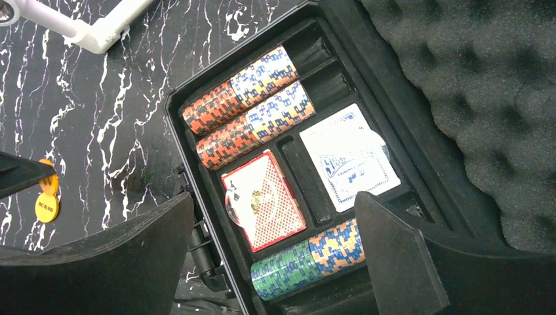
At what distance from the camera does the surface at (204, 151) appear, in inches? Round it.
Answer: 12 in.
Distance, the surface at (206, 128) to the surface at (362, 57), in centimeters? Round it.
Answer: 18 cm.
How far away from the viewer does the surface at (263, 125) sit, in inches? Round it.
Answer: 12 in.
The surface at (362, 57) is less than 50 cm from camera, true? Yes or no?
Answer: Yes.
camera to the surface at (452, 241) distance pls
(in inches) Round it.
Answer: 3 in.
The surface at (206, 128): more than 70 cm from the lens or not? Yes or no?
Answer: No.
